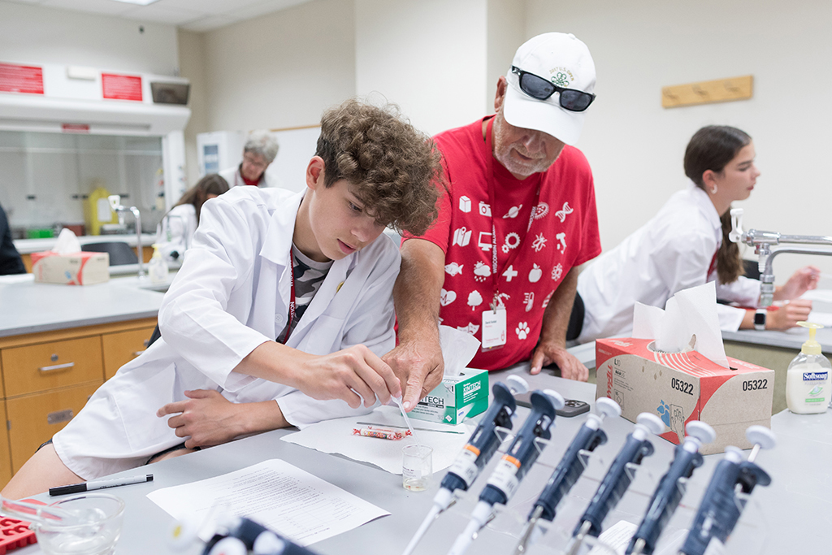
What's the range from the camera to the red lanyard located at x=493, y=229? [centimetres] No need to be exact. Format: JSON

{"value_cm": 165}

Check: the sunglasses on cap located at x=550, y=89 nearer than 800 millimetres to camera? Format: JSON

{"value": false}

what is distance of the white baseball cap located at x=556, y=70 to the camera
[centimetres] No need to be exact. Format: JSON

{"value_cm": 150}

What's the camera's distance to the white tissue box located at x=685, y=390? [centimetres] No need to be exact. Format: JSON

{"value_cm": 124}

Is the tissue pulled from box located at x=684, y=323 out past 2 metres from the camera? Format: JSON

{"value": false}

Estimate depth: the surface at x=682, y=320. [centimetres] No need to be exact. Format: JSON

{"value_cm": 136}

